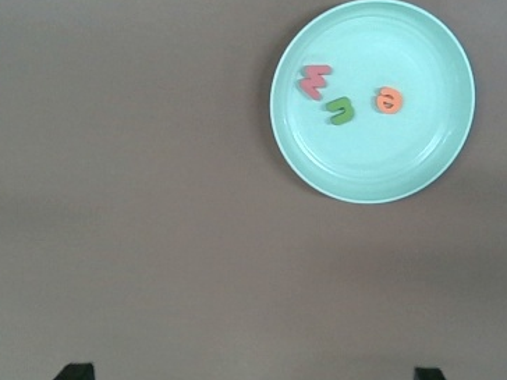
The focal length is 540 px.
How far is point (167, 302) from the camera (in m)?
0.603
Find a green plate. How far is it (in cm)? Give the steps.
Location: (431, 155)
Opposite edges: (270, 101), (475, 101)
Size in pixels = 475 - 270 = 205 px
True size ~ 19.8 cm
Distance = focal length * true size / size in pixels = 540 * 19.8 / 205 = 52.2 cm
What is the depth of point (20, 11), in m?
0.513
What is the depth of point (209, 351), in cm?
62.1
